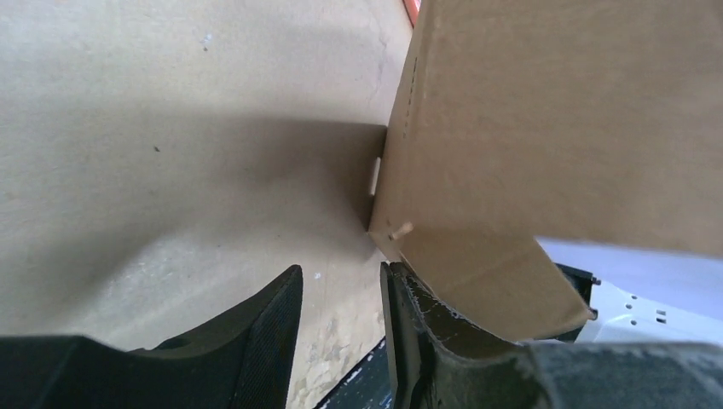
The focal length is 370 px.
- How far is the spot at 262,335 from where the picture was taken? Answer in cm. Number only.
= 8.3
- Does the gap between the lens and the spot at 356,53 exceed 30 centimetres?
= no
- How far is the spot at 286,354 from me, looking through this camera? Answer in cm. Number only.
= 10.8
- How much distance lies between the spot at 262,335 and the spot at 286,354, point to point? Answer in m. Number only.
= 0.028
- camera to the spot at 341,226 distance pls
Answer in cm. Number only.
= 26.4
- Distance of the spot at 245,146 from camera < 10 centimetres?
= no
